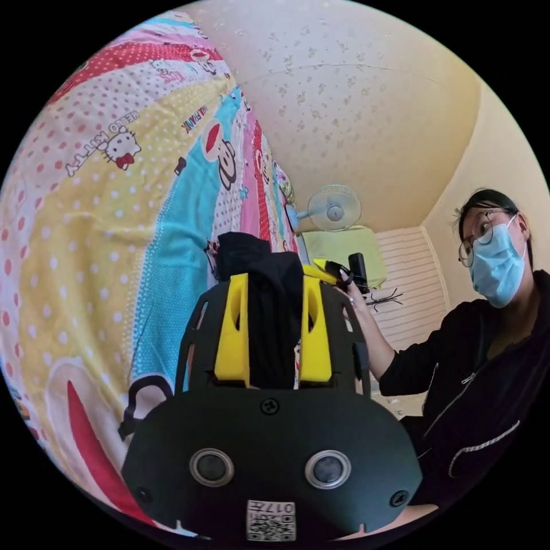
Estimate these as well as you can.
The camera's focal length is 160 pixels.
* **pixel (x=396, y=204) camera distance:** 6.0 feet
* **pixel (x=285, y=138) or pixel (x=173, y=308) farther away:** Pixel (x=285, y=138)
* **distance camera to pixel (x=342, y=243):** 7.6 feet
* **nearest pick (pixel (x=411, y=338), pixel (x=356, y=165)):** Pixel (x=356, y=165)
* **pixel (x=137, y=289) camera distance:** 0.4 feet
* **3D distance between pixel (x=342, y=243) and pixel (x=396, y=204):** 3.4 feet
